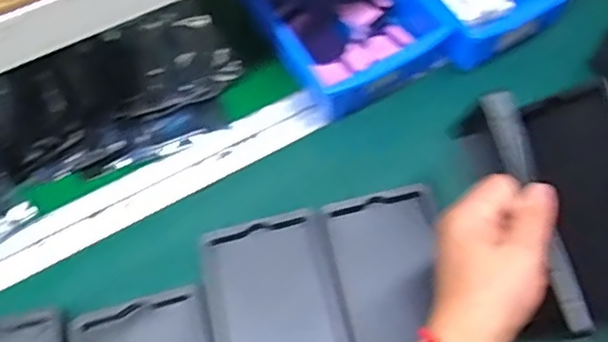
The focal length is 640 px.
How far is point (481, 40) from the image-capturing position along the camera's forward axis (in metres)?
0.537

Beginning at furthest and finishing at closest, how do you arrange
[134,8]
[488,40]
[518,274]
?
[134,8] > [488,40] > [518,274]

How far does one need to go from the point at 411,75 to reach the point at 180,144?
214 mm

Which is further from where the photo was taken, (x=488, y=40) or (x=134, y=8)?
(x=134, y=8)

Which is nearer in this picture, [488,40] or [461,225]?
[461,225]

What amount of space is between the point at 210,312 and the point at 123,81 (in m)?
0.216

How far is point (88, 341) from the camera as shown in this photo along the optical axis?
0.487 m

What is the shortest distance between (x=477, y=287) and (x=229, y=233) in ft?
0.721

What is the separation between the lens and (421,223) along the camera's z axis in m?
0.517

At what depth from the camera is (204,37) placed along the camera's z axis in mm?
620

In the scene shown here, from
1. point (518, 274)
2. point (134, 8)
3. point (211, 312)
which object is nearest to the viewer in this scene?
point (518, 274)

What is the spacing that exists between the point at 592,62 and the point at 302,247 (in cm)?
31.2

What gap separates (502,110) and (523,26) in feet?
0.645

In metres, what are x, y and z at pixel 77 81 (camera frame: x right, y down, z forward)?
(-0.186, -0.075, 0.545)

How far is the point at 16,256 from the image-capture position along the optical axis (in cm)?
53.0

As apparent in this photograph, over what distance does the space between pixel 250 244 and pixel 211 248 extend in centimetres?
2.9

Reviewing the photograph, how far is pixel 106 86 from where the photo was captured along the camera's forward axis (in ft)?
1.830

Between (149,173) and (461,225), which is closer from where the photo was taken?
(461,225)

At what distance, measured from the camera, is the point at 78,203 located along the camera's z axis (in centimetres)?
54.6

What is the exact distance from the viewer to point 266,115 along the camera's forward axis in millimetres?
569

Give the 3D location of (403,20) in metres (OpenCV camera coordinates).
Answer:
(0.096, -0.145, 0.602)

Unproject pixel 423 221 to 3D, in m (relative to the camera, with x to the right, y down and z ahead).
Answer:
(0.098, 0.041, 0.518)

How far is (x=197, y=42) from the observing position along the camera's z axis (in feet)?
2.019
